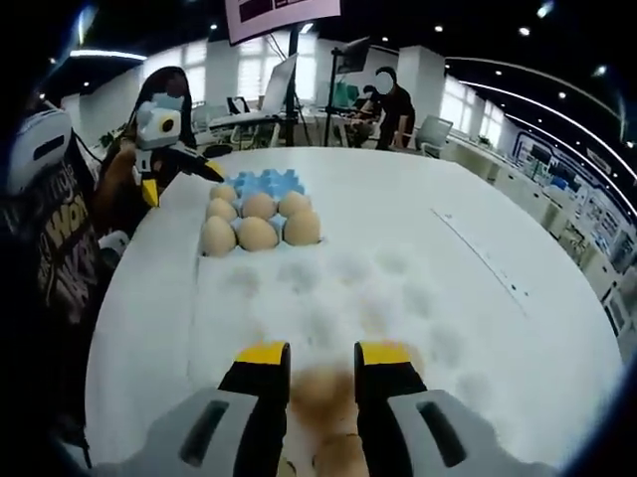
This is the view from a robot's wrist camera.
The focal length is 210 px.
Q: In terms of distance to the camera, which is greater: the blue egg tray at (261, 181) or the white tray at (418, 298)?
A: the blue egg tray
Q: In terms of distance to the camera, which is greater: the point at (242, 131) or the point at (225, 80)?
A: the point at (225, 80)
Q: In terms of distance to the camera, which is greater: the point at (324, 178) or the point at (184, 361)?
A: the point at (324, 178)
Q: In terms of distance to the camera, which is greater: the tan egg at (321, 390) or the point at (354, 77)?
A: the point at (354, 77)
Q: In terms of distance to the camera, which is greater: the point at (250, 269) or the point at (389, 393)?
A: the point at (250, 269)
Q: How far off is the tan egg at (321, 390) from the white tray at (418, 298)?
A: 13.7cm
